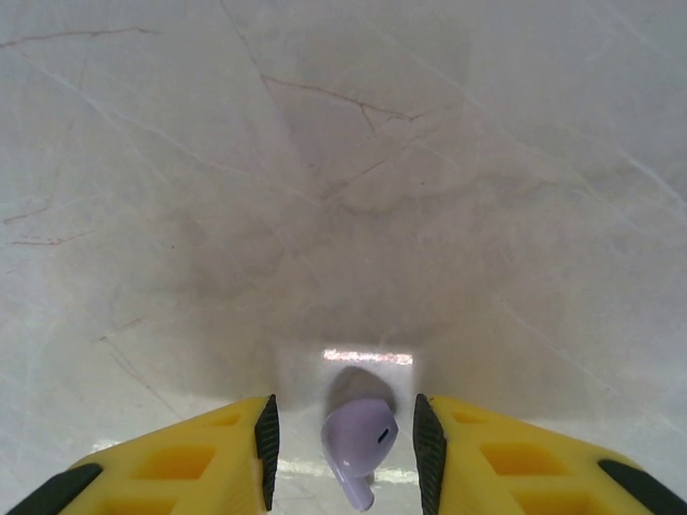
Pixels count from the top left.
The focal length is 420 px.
Q: Give the distance from the end effector fingertips to the purple earbud. Report lengths in cm.
A: 0.5 cm.
